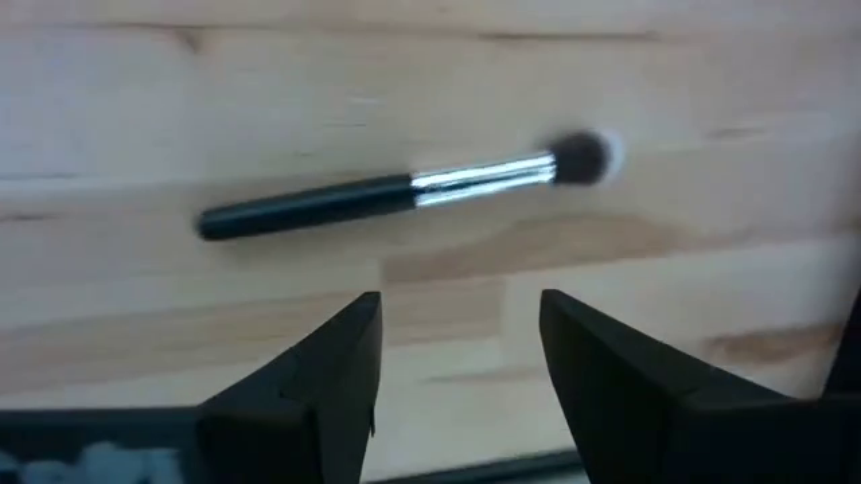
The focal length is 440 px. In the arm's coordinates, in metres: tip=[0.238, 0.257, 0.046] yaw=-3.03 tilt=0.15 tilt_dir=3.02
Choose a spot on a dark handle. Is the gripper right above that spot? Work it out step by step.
Dark handle: pixel (371, 196)
Going straight down, the gripper lands at: (434, 232)
Gap right in the picture ~ -0.022 m
Gap up in the picture ~ 0.016 m
Picture right, in the arm's axes = (cos(yaw), sin(yaw)) = (cos(-3.03), sin(-3.03)) = (-0.994, -0.111)
Picture up, in the arm's axes = (-sin(yaw), cos(yaw)) = (0.111, -0.994)
Move = gap right * picture right + gap up * picture up = -0.022 * (-0.994, -0.111) + 0.016 * (0.111, -0.994) = (0.024, -0.013) m
Target = tip + move = (0.238, 0.257) + (0.024, -0.013) = (0.262, 0.244) m
Length of the move = sqrt(0.024**2 + (-0.013)**2) = 0.027 m
Lined up (within 0.02 m)? 0.027 >= 0.02, so no
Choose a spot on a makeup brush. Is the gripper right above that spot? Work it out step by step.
Makeup brush: pixel (581, 160)
Going straight down, the gripper lands at: (434, 232)
Gap right in the picture ~ 0.053 m
Gap up in the picture ~ 0.024 m
Picture right, in the arm's axes = (cos(yaw), sin(yaw)) = (cos(-3.03), sin(-3.03)) = (-0.994, -0.111)
Picture up, in the arm's axes = (-sin(yaw), cos(yaw)) = (0.111, -0.994)
Move = gap right * picture right + gap up * picture up = 0.053 * (-0.994, -0.111) + 0.024 * (0.111, -0.994) = (-0.050, -0.030) m
Target = tip + move = (0.238, 0.257) + (-0.050, -0.030) = (0.188, 0.227) m
Length of the move = sqrt((-0.050)**2 + (-0.030)**2) = 0.058 m
Lined up (within 0.02 m)? 0.058 >= 0.02, so no
